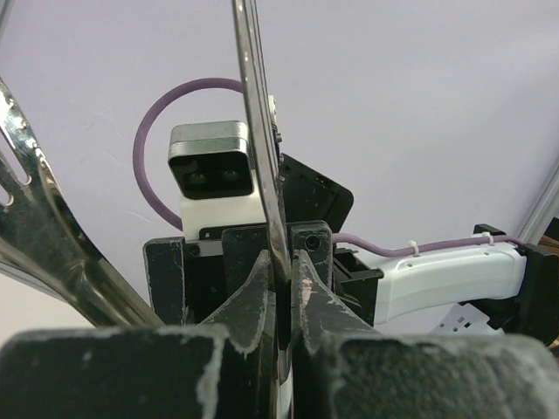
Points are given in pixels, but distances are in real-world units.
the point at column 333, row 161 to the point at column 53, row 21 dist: 54.9cm
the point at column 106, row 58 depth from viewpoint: 67.4cm
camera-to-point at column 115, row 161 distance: 70.0cm
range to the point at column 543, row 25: 62.3cm
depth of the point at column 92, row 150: 69.9cm
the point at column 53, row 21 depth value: 66.8cm
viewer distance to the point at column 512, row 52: 63.0cm
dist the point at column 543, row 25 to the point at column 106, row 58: 75.9cm
